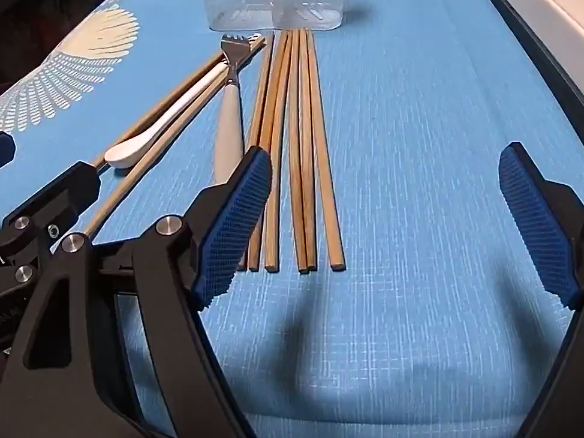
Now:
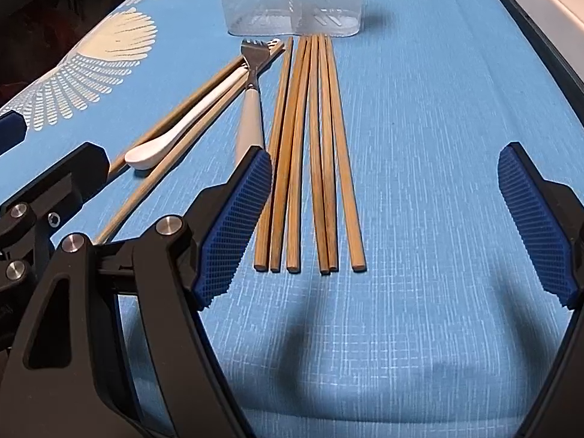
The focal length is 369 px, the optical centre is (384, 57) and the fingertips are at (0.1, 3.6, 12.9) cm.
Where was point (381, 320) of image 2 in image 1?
[360, 320]
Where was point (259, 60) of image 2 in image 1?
[240, 55]
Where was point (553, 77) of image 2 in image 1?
[538, 70]
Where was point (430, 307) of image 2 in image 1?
[410, 307]
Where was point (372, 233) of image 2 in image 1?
[352, 231]
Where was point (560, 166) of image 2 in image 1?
[544, 161]
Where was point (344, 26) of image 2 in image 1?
[325, 19]
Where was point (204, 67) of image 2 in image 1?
[184, 64]
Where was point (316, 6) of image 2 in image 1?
[297, 0]
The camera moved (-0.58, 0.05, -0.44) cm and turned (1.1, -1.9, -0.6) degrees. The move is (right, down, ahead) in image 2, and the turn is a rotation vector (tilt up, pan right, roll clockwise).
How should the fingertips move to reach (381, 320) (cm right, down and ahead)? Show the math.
Same point in image 1: (360, 320)
Lens distortion: too large to triangulate
Depth ≈ 13.0 cm
Right of the camera ≈ -0.1 cm
Down from the camera ≈ 11.4 cm
From the fingertips = (right, down, depth) − fingertips = (-0.1, 11.4, 13.0) − (0.1, 3.6, 12.9) = (-0.2, 7.8, 0.1) cm
Between the fingers? no
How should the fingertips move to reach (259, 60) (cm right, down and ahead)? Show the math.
Same point in image 1: (240, 55)
Lens distortion: small
Without the rotation = (240, 55) rotated by (-1.1, 1.9, 0.6) degrees = (254, 61)
Parallax in x = 254 − 259 = -5 px, too small to triangulate
Depth ≈ 30.0 cm
Right of the camera ≈ -10.5 cm
Down from the camera ≈ 0.2 cm
From the fingertips = (right, down, depth) − fingertips = (-10.5, 0.2, 30.0) − (0.1, 3.6, 12.9) = (-10.6, -3.4, 17.1) cm
Between the fingers? no
